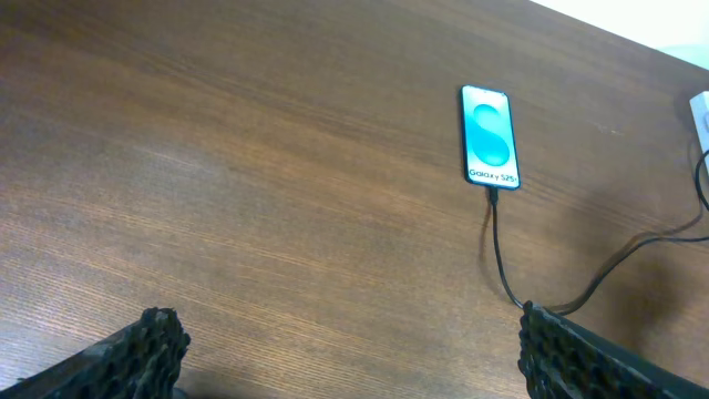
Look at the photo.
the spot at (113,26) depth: 43.0 cm.
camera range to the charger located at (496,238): 43.9 cm.
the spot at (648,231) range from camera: 50.1 cm.
